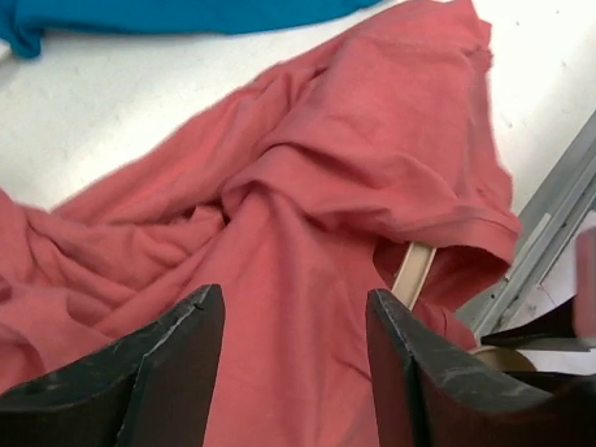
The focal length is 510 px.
**Estimate the distance that separates the surface at (335, 33) and the shirt at (269, 224). In meters, please.**
0.175 m

**Estimate the distance that separates the surface at (462, 361) and the surface at (92, 5). In meters, please.**
0.318 m

**Estimate the distance that separates the surface at (372, 153) and the surface at (3, 377). In meters, please.**
0.236 m

**Estimate the distance that separates the surface at (405, 102) and the surface at (5, 37). In meters, please.**
0.245 m

